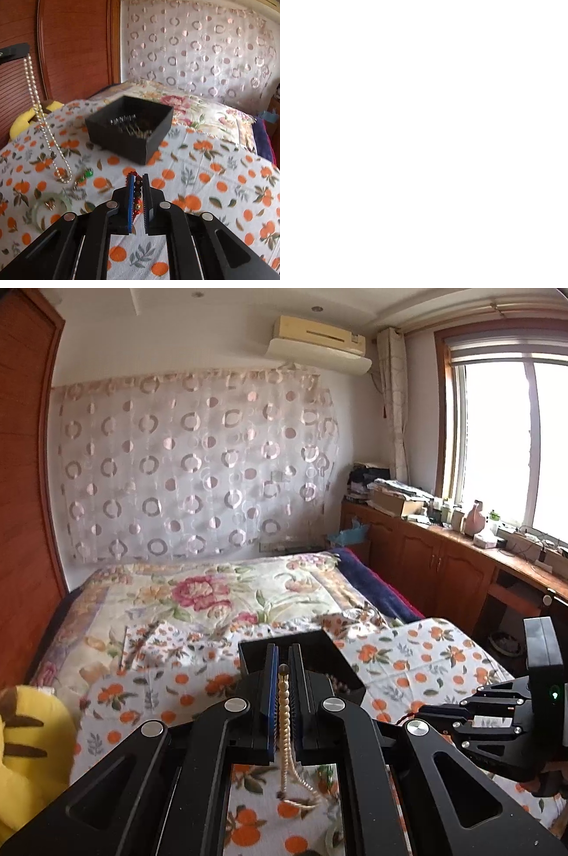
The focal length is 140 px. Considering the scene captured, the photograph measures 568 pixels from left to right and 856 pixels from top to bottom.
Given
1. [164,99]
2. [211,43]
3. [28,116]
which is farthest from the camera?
[211,43]

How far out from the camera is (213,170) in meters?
0.21

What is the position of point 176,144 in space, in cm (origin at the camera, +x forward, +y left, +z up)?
(26.4, -7.3, -0.9)

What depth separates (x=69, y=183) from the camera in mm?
190

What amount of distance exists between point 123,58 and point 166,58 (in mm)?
754

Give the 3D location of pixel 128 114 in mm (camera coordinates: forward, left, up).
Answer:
(324, 27, 61)

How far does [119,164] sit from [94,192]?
6.5 cm

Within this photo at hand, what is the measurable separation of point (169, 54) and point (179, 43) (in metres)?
0.26

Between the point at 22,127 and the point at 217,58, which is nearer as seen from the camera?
the point at 22,127

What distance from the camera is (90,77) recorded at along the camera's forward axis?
1057mm

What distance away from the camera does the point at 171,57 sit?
1708mm

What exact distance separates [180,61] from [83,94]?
145.5 centimetres

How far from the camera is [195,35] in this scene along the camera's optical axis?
4.419 feet

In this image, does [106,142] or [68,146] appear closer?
[106,142]

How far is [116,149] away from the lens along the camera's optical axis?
0.23 m

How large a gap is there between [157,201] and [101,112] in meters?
0.22

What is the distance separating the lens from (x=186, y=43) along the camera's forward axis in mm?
1477

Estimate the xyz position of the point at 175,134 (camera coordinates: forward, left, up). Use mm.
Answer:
(291, -77, 13)

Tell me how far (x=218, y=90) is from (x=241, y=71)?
0.47 m

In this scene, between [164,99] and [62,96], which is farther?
[164,99]

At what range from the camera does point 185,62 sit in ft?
5.46

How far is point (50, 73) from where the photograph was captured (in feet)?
2.29

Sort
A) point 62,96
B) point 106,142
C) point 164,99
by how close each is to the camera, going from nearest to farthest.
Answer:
point 106,142 < point 62,96 < point 164,99
